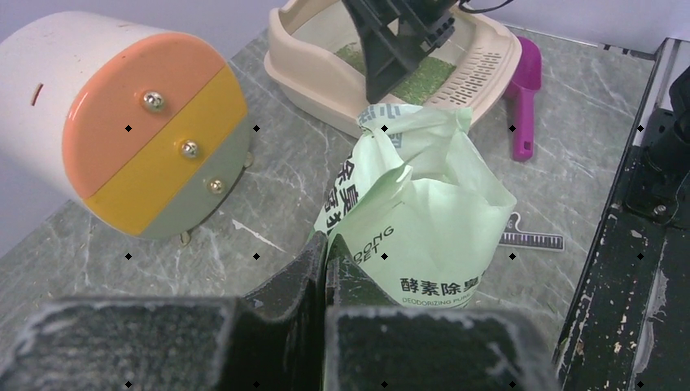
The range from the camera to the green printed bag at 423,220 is nineteen centimetres.
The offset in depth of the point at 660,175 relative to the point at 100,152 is twelve centimetres.
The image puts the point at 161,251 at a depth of fifty centimetres.
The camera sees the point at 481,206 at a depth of eighteen centimetres.
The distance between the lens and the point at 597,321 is thirty-nine centimetres.
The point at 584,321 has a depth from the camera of thirty-nine centimetres.
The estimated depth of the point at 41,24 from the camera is thirty-eight centimetres.
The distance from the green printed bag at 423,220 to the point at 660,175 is forty-six centimetres.
